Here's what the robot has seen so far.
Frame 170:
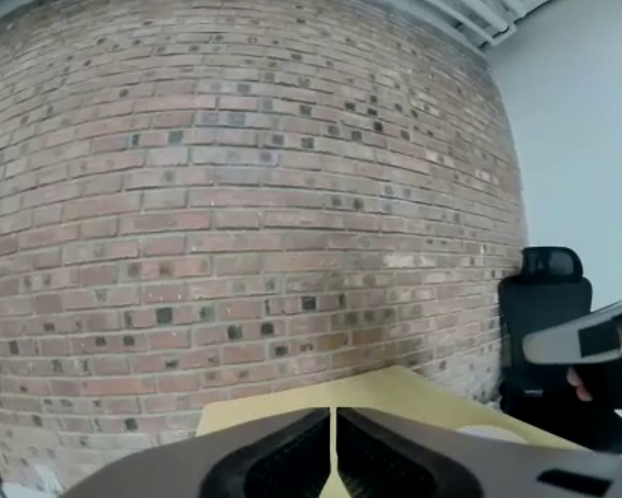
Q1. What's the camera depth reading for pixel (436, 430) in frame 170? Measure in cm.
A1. 6.0 centimetres.

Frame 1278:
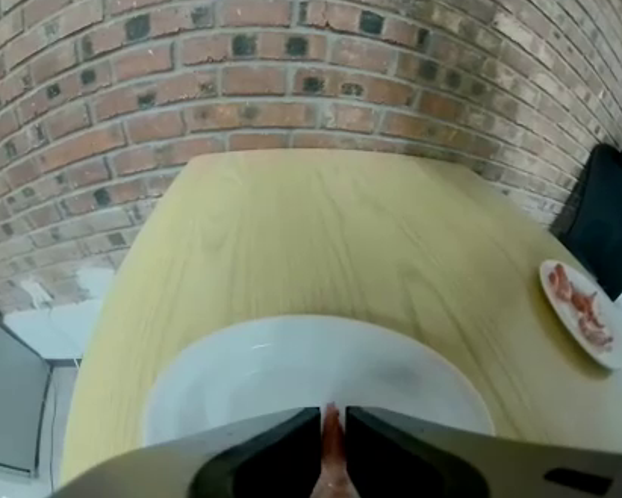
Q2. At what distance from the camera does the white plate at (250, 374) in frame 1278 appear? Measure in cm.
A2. 11.4 centimetres.

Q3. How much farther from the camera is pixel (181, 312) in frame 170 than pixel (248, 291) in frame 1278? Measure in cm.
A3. 35.8 centimetres.

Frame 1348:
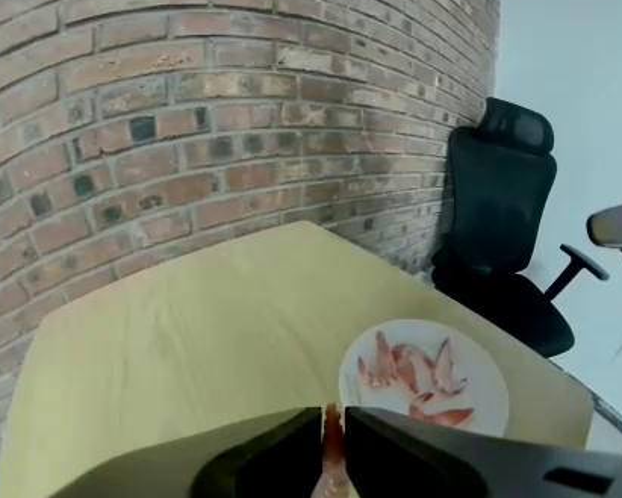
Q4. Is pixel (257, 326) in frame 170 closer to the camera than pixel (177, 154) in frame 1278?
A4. No.

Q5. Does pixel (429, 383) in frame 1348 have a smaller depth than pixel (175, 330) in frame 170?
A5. Yes.

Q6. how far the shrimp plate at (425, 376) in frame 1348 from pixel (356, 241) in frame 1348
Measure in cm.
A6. 57.0 centimetres.

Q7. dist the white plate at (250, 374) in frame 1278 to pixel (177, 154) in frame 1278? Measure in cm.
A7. 45.8 centimetres.

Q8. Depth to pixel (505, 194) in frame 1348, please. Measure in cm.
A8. 75.6 centimetres.

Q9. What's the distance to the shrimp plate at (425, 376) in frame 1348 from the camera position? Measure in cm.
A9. 17.0 centimetres.

